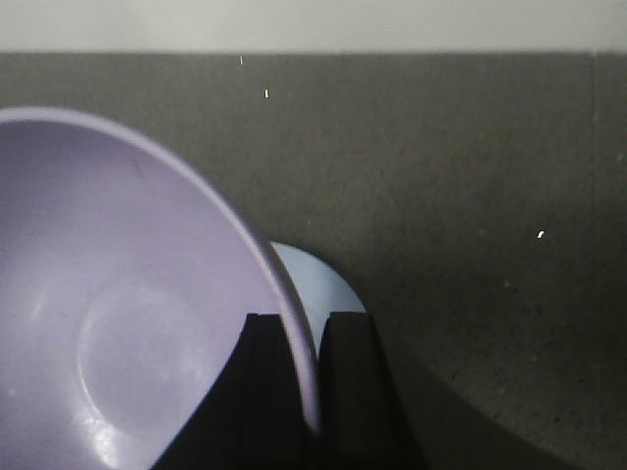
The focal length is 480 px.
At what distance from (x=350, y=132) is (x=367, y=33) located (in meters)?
0.148

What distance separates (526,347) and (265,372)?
0.921 feet

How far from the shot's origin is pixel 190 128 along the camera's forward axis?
0.550 meters

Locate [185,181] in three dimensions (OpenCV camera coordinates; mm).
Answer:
(-33, -10, 125)

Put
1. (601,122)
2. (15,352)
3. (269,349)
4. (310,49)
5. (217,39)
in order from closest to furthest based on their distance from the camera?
1. (269,349)
2. (15,352)
3. (601,122)
4. (310,49)
5. (217,39)

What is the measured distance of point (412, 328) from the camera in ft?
1.127

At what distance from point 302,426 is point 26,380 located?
0.391 ft

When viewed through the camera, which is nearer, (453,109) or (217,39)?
(453,109)

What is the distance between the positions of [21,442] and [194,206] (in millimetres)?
93

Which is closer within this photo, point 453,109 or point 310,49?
point 453,109

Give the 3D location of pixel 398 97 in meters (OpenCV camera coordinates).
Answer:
(0.087, -0.127, 0.509)

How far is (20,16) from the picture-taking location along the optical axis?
74.2 centimetres

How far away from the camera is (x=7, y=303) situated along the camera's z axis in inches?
6.00

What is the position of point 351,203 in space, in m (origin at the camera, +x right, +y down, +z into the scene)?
(0.032, -0.014, 0.428)

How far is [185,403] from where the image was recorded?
15.2 cm

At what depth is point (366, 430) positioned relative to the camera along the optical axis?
74 mm

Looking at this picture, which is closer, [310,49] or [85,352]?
[85,352]

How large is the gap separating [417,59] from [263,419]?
531 millimetres

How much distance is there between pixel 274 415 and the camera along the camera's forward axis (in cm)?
7.7

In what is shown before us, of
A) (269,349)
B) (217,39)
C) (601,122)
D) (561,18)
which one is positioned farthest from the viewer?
(217,39)

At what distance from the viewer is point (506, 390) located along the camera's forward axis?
306mm

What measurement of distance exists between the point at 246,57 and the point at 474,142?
0.328 meters

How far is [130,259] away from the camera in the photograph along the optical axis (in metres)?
0.153
